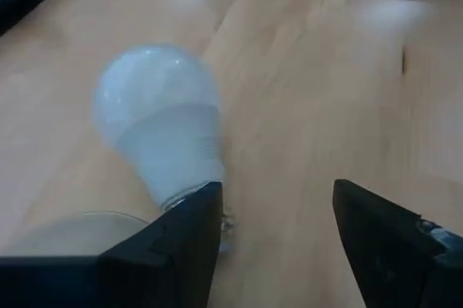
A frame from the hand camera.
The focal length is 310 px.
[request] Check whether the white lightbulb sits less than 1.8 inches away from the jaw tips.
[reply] no
